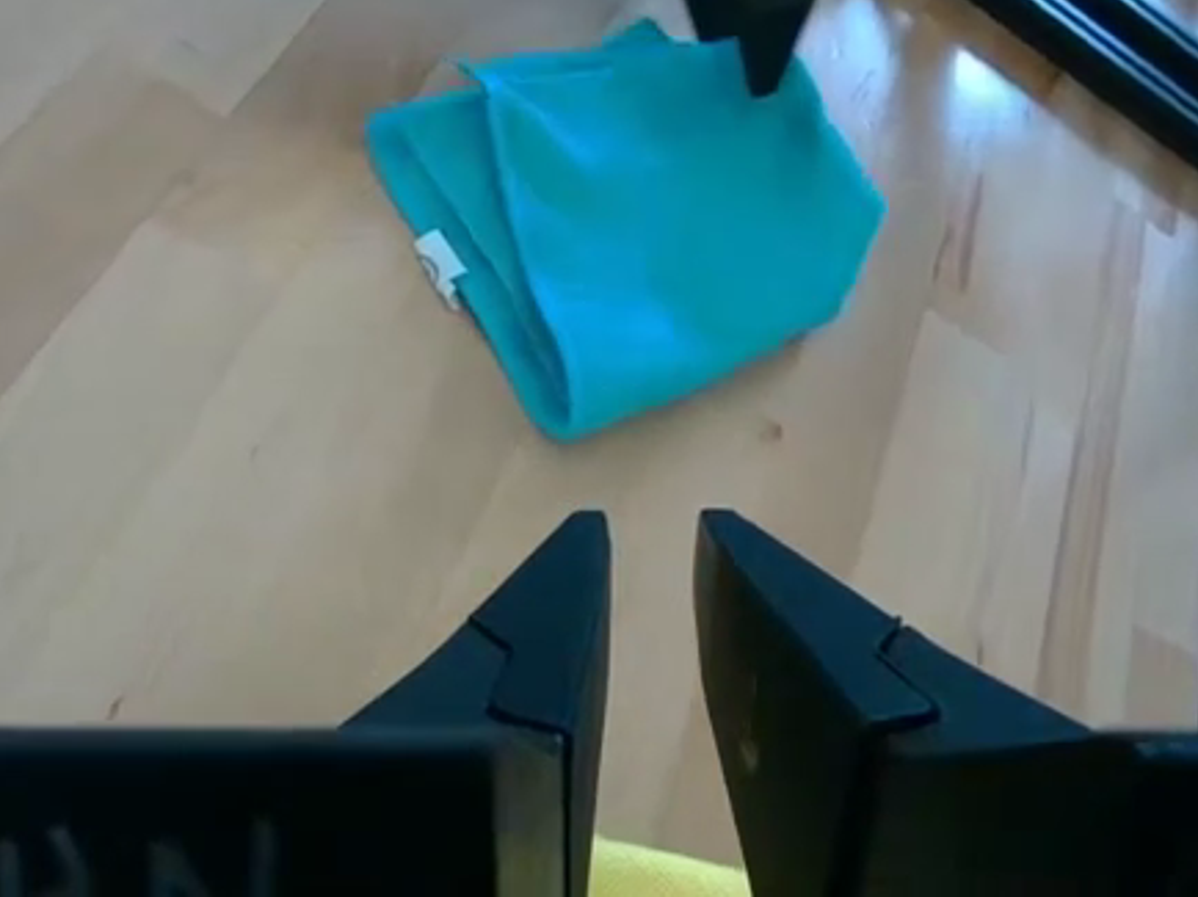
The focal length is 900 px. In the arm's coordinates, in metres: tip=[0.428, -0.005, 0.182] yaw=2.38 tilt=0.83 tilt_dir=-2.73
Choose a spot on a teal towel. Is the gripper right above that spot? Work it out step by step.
Teal towel: pixel (652, 205)
Going straight down, the gripper lands at: (363, 699)
Gap right in the image ≈ 0.091 m
Gap up in the image ≈ 0.184 m
Image right, in the arm's axes = (cos(yaw), sin(yaw)) = (cos(2.38), sin(2.38)) = (-0.724, 0.690)
Image up, in the arm's axes = (-sin(yaw), cos(yaw)) = (-0.690, -0.724)
Move = gap right · image right + gap up · image up = 0.091 · (-0.724, 0.690) + 0.184 · (-0.690, -0.724) = (-0.193, -0.070) m
Goal = tip + move = (0.428, -0.005) + (-0.193, -0.070) = (0.235, -0.075) m
Length of the move = √((-0.193)² + (-0.070)²) = 0.205 m
Lined up (within 0.02 m)? 0.205 ≥ 0.02, so no
